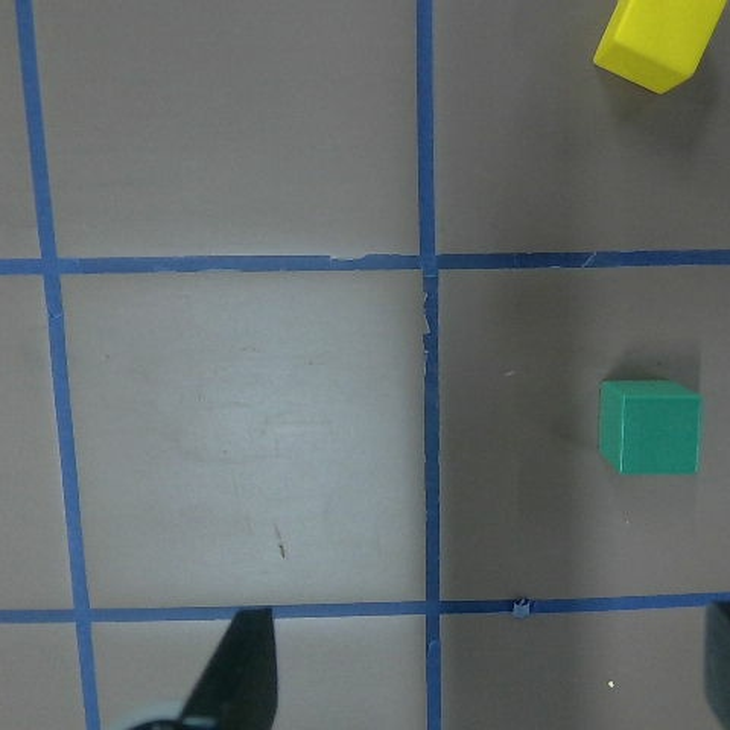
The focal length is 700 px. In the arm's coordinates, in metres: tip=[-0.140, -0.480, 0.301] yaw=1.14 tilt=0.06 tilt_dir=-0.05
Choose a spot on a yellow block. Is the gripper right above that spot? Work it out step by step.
Yellow block: pixel (654, 44)
Going straight down, the gripper lands at: (437, 378)
Error right in the picture: about 0.118 m
Error up in the picture: about 0.194 m
Picture right, in the arm's axes = (cos(yaw), sin(yaw)) = (cos(1.14), sin(1.14)) = (0.418, 0.909)
Picture up, in the arm's axes = (-sin(yaw), cos(yaw)) = (-0.909, 0.418)
Move = error right * picture right + error up * picture up = 0.118 * (0.418, 0.909) + 0.194 * (-0.909, 0.418) = (-0.127, 0.188) m
Target = tip + move = (-0.140, -0.480) + (-0.127, 0.188) = (-0.267, -0.292) m
Length of the move = sqrt((-0.127)^2 + 0.188^2) = 0.227 m
Lined up (within 0.02 m)? 0.227 >= 0.02, so no
